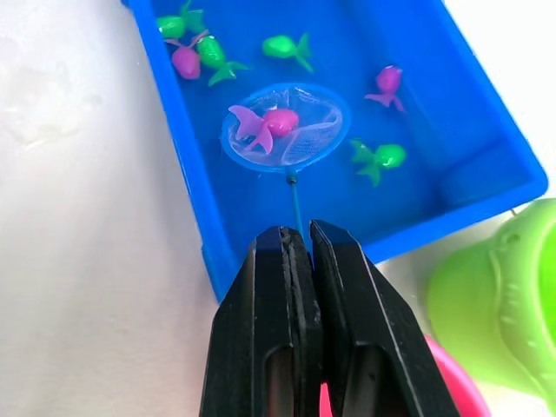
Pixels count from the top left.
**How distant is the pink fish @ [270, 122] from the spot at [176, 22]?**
11.1 cm

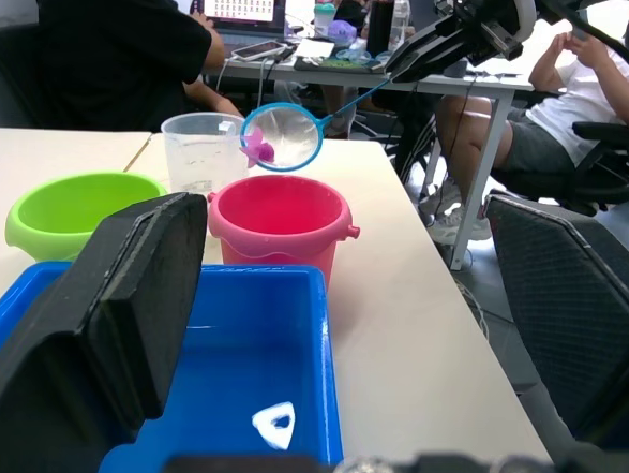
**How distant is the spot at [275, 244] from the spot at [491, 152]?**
116.5 cm

